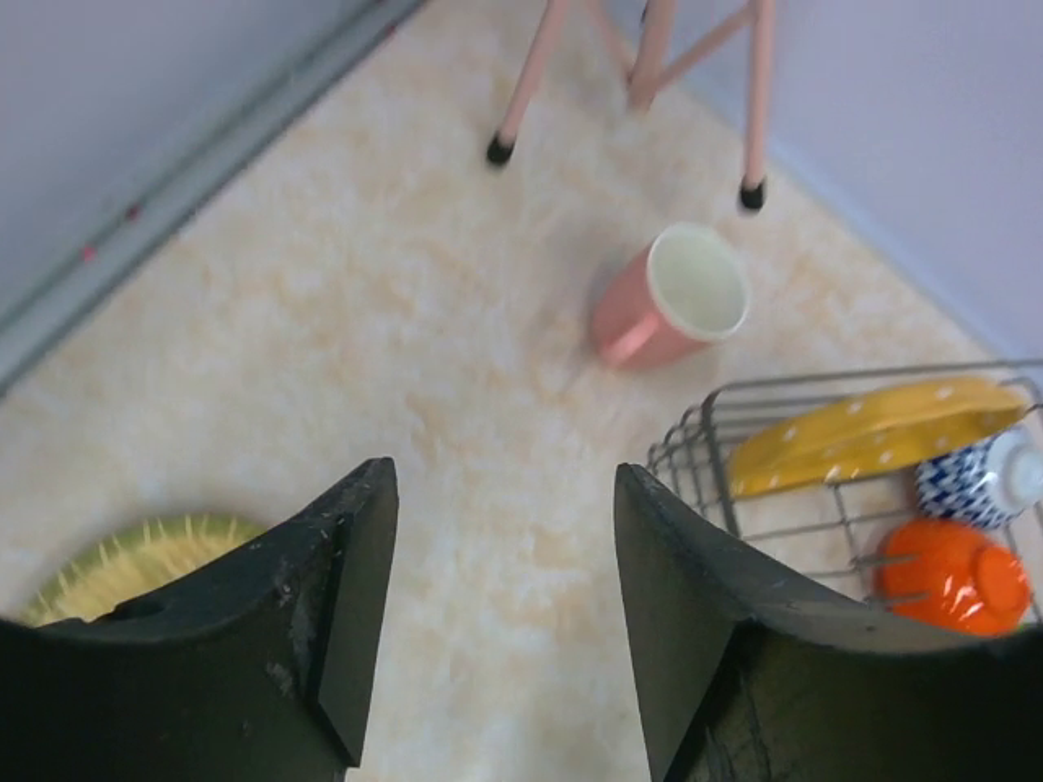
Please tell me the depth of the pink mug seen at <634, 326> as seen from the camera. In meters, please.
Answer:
~0.464 m
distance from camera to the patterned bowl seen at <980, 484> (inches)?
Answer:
~22.0 in
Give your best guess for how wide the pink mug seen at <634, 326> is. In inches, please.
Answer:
~3.0 in
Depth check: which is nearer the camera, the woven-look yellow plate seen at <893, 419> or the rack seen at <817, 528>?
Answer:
The woven-look yellow plate
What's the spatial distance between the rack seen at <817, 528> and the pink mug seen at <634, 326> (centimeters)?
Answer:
~25.4 cm
